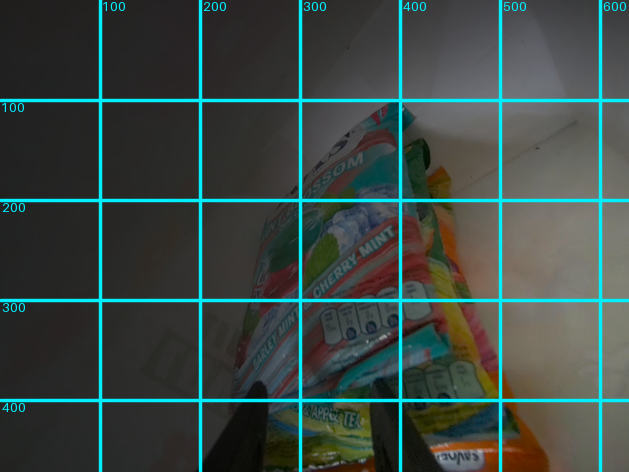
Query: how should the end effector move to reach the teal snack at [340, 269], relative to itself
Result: Right 1.1 cm / up 2.4 cm / forward 3.8 cm.
